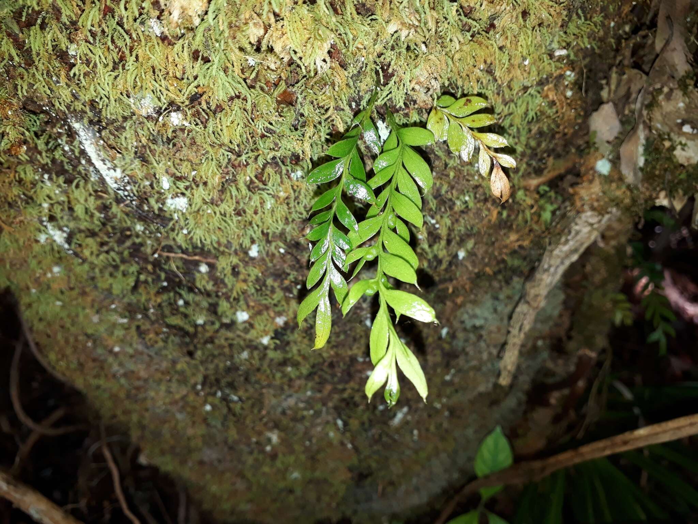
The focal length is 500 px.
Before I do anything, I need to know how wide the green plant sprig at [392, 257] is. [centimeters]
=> It measures about 2.9 cm.
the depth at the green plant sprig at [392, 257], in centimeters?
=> Maybe 20.4 cm.
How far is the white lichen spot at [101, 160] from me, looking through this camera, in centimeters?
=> It's about 22.8 cm away.
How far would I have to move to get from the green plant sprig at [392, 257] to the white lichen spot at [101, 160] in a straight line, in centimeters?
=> The distance is about 14.1 cm.
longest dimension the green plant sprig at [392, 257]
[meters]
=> I'd guess 0.119 m.
